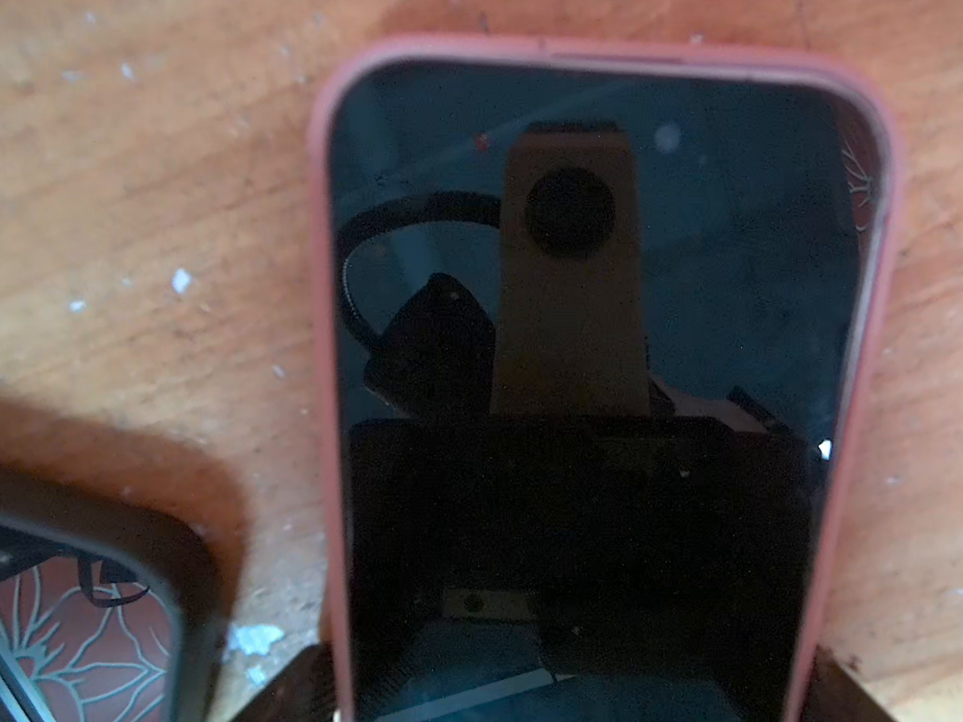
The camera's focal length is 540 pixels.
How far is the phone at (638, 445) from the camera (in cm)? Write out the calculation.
True size: about 8.1 cm
Edges: (322, 445), (852, 445)
Size in pixels = 852 - 322 = 530 px
Distance from the camera = focal length * true size / size in pixels = 540 * 8.1 / 530 = 8.3 cm
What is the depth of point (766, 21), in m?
0.074
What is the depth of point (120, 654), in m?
0.085
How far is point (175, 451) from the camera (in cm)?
8.8
